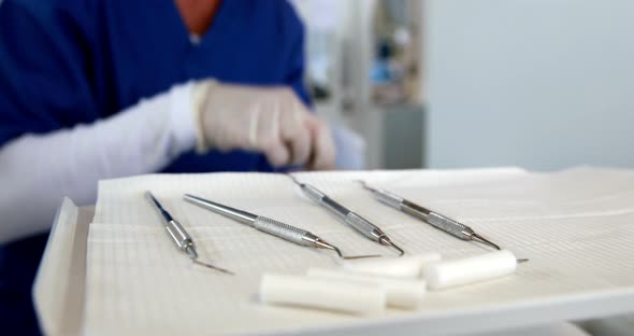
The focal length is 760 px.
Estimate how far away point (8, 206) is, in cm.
62.7
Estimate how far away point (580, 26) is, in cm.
64.7
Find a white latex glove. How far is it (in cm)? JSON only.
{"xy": [262, 124], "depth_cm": 64.4}
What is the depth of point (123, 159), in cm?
66.2
